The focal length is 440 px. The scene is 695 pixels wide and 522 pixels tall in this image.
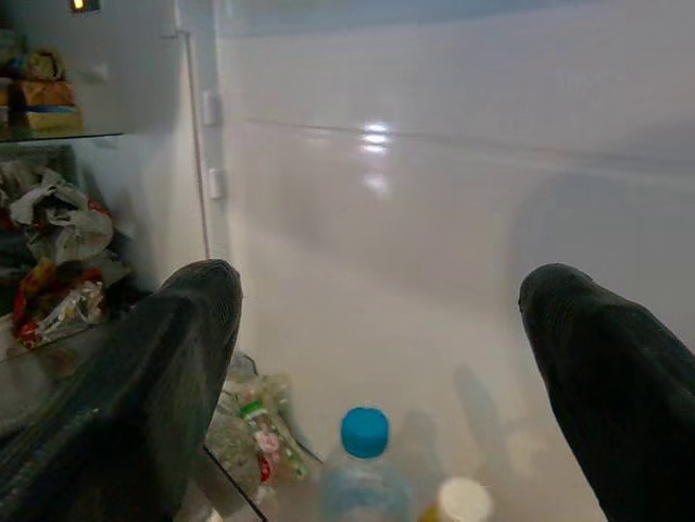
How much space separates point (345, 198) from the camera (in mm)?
388

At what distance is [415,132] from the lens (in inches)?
12.80

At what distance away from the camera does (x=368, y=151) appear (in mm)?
358

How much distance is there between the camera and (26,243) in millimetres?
616

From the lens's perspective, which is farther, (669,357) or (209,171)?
(209,171)

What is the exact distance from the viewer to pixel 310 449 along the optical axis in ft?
1.678

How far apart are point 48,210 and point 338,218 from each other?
0.424m

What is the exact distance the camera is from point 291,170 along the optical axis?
427mm

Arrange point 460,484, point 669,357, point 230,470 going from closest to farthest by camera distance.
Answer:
point 669,357 → point 460,484 → point 230,470

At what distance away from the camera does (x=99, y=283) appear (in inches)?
23.87

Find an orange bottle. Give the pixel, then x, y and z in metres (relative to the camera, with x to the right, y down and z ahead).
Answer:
[462,501], at (0.062, 0.133, 0.238)

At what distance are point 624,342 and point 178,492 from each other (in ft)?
0.237

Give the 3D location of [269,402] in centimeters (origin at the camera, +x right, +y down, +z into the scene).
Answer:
(-8.5, 16.1, 48.7)

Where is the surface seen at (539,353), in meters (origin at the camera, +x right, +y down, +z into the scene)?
(0.041, 0.021, 0.093)

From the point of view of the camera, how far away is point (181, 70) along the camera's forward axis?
0.501 metres

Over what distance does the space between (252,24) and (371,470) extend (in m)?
0.389

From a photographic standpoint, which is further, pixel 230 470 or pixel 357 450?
pixel 230 470

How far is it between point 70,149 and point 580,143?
71.4 cm

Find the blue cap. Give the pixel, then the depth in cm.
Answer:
(364, 432), 26.2 cm
